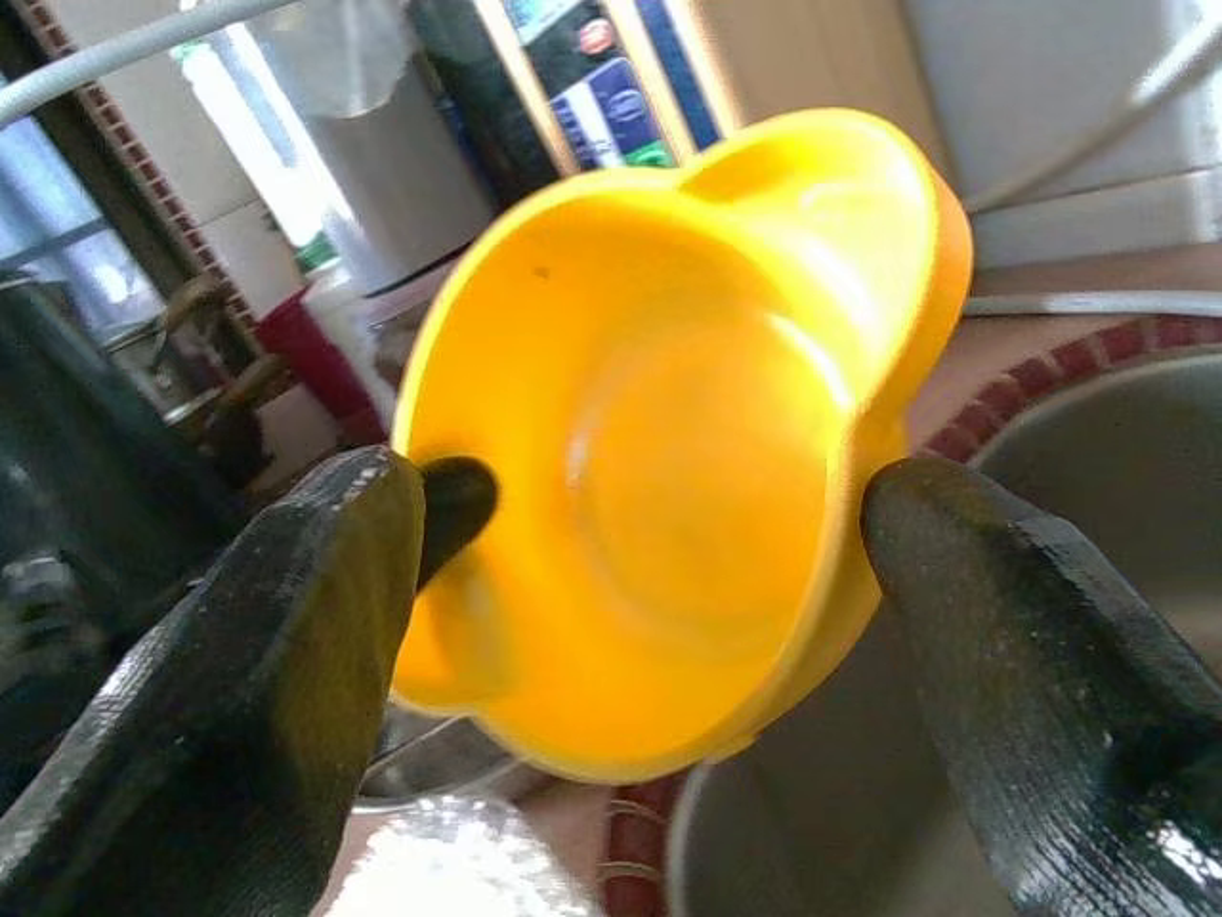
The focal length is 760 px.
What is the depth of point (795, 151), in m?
0.115
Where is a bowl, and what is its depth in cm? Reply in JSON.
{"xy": [688, 480], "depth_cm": 16.9}
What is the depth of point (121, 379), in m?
0.472
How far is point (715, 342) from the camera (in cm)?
16.2
